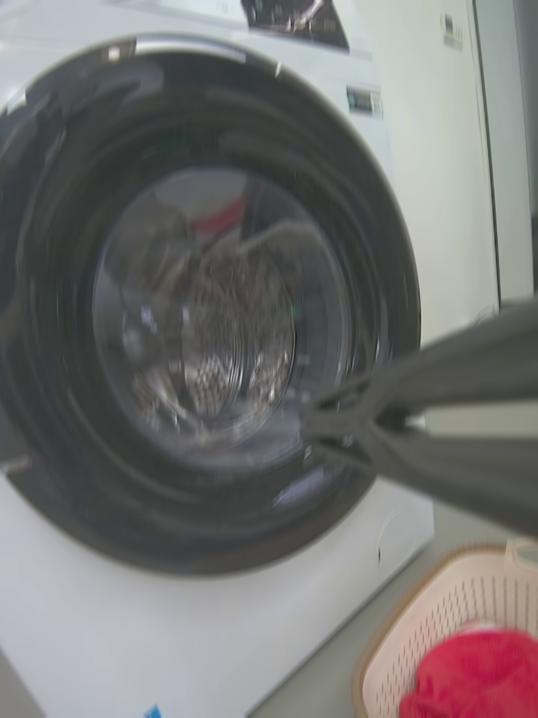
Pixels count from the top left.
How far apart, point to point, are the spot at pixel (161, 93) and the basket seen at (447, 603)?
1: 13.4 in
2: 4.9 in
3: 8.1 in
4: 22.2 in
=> 4
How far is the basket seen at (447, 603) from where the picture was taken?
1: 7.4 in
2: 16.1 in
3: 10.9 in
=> 2
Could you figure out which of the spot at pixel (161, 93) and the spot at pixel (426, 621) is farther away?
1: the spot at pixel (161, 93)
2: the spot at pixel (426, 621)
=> 2
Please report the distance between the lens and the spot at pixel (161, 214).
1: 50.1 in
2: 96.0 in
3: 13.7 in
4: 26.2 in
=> 3
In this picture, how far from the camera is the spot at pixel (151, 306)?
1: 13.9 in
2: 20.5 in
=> 1
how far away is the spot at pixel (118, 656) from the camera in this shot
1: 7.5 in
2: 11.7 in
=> 2
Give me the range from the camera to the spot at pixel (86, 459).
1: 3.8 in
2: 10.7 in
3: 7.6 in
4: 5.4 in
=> 2
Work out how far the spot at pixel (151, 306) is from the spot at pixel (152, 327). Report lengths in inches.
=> 0.7 in
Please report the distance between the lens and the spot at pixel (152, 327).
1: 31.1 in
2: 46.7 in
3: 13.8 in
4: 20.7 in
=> 3
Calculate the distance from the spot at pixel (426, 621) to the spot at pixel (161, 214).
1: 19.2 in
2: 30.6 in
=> 1
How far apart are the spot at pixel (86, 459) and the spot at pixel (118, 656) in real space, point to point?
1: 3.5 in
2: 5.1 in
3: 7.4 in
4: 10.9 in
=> 3
